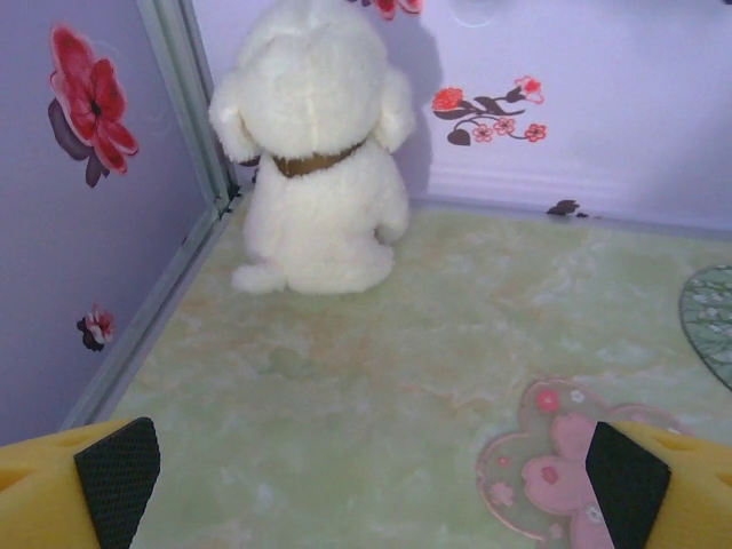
Please say if the white plush dog is on the left or right of the tool.
left

Along the gripper's forward direction, how far do the fingertips have left to the pink flower coaster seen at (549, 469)? Use cm. Round it.
About 13 cm.

Check whether the pink flower coaster lies right of the TCP.
yep

How far must the end effector move forward until its tips are level with the white plush dog? Use cm. Round it.
Approx. 26 cm.

Wrist camera view: which way, up or down, to aim the gripper at the pink flower coaster?
Camera frame says down.

